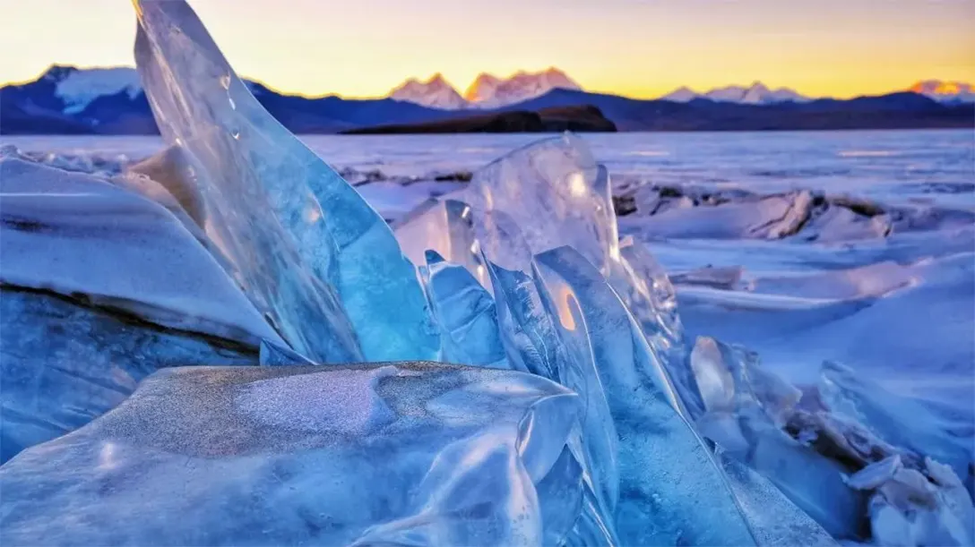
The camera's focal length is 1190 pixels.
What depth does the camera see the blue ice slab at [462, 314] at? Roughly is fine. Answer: Its depth is about 1.8 m.
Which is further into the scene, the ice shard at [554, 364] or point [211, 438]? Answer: The ice shard at [554, 364], by depth.
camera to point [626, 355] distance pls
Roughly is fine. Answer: Around 1.5 m.
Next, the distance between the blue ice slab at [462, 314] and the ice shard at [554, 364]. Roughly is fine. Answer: Close to 0.3 m.
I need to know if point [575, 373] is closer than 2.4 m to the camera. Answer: yes
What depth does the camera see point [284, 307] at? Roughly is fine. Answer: That's 1.8 m.
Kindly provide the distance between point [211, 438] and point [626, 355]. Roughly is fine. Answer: It's about 0.5 m.
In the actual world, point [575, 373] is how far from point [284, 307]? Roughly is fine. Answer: About 0.5 m, straight-line.
